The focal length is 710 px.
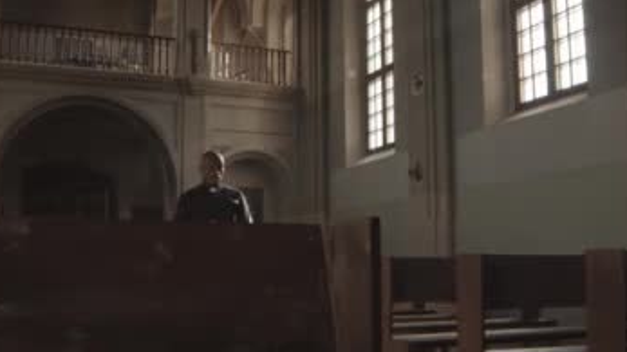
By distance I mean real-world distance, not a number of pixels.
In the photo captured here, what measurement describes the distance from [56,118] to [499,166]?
951cm

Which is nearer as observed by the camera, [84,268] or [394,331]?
[84,268]

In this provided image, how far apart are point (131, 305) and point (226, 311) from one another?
0.85 ft

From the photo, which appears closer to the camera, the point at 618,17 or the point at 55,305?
the point at 55,305

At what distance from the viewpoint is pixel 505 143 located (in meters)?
9.23

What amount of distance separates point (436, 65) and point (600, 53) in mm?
2766

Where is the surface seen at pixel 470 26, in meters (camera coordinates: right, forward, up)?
(2.10, 10.05, 2.02)

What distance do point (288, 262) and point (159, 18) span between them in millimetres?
14781

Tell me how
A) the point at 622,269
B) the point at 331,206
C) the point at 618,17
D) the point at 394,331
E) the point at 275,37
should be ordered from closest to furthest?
the point at 622,269
the point at 394,331
the point at 618,17
the point at 331,206
the point at 275,37

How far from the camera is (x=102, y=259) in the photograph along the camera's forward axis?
1.76 m

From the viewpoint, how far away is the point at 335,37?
44.1 ft

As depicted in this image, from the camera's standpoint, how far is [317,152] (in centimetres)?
1353

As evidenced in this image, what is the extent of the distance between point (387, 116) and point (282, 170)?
2.58m

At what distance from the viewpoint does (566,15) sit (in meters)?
8.91

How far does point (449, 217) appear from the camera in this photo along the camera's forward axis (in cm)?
1006

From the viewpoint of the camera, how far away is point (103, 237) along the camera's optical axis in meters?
1.78

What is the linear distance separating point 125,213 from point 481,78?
8.87m

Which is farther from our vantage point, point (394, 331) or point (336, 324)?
point (394, 331)

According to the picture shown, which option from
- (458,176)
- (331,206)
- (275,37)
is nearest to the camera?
(458,176)

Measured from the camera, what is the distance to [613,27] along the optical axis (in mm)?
7876

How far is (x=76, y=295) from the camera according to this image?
170 centimetres

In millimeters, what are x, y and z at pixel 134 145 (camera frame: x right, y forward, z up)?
(-4082, 15899, 705)

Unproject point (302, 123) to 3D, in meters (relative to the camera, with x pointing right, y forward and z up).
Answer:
(-0.23, 13.94, 1.01)
